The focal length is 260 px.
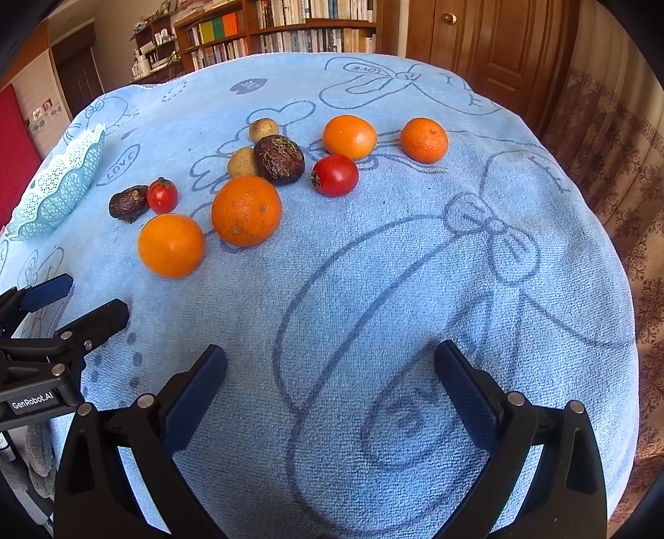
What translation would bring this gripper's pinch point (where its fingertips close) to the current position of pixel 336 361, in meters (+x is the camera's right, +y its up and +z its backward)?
(0.002, -0.002, 0.022)

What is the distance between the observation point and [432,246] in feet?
0.447

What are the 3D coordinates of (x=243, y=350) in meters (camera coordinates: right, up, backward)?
(-0.040, -0.036, -0.111)

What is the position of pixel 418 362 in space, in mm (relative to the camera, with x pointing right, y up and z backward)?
(40, -40, -104)

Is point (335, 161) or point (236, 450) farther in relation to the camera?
point (335, 161)

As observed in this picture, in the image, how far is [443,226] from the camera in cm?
14.5

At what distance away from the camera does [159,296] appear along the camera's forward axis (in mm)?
127

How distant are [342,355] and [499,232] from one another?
4.68 inches

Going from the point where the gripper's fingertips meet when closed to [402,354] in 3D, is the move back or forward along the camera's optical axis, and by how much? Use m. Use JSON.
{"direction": "back", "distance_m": 0.022}

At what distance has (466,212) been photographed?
14.5 cm

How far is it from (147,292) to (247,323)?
7.4cm

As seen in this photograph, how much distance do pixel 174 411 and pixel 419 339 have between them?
0.103 meters

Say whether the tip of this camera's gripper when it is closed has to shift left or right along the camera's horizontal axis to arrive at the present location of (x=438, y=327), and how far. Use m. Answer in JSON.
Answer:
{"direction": "right", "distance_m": 0.050}

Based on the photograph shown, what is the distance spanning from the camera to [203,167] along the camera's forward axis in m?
0.193

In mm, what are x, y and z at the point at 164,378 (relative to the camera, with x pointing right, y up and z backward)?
(-83, -53, -101)

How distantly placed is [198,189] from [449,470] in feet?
0.781

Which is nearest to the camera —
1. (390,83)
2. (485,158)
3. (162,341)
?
(162,341)

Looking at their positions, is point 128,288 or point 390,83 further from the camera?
point 390,83

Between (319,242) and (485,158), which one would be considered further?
(485,158)

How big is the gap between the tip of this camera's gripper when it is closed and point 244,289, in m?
0.054

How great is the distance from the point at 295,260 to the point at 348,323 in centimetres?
4.5

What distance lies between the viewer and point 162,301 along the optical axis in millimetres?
126

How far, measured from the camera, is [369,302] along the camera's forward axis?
12.2cm

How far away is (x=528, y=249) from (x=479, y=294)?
2.01 inches

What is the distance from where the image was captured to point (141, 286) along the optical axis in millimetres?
131

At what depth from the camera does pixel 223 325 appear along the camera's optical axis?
0.388 ft

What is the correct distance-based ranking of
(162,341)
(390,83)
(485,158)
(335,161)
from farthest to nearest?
(390,83)
(485,158)
(335,161)
(162,341)
